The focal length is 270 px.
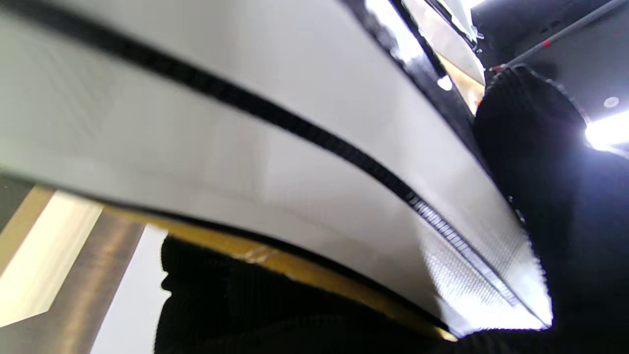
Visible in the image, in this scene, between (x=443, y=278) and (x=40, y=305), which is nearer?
(x=443, y=278)

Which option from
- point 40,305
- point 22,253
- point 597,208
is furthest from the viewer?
point 40,305

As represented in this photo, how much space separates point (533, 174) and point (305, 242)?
0.182 feet

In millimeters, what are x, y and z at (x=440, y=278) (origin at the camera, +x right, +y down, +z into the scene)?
(31, 27, 70)

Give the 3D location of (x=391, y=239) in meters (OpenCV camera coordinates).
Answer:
(0.017, 0.016, 0.065)

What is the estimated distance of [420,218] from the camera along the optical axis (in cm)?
6.6

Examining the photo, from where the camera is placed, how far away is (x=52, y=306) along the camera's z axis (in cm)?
36.0

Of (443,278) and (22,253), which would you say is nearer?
(443,278)

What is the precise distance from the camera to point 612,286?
50mm

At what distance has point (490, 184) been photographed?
0.223 ft

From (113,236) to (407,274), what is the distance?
48.7cm

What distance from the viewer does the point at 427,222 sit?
66 mm

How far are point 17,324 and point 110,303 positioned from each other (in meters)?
0.097

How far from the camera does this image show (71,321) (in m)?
0.363

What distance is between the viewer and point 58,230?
0.233 meters

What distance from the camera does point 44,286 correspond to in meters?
0.263

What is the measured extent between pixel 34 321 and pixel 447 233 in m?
0.527

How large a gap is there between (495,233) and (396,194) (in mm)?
31

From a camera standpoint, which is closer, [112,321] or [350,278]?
[350,278]

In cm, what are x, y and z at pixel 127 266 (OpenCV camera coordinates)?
(-29.9, 14.2, 41.0)

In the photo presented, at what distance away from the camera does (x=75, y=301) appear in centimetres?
37.0

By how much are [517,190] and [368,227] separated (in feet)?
0.124

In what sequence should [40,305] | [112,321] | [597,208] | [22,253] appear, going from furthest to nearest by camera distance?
[112,321] > [40,305] > [22,253] > [597,208]
